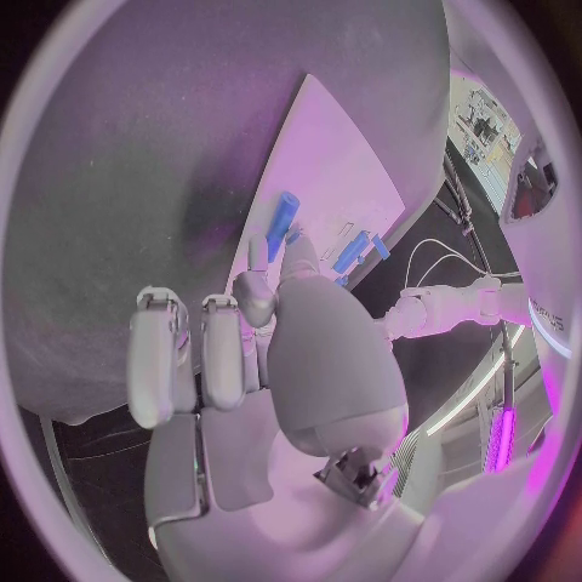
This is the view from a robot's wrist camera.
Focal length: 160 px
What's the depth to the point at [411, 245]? 624mm
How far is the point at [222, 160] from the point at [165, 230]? 46mm
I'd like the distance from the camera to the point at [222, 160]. 71mm
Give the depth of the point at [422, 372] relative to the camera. 769mm
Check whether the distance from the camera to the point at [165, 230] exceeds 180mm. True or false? False
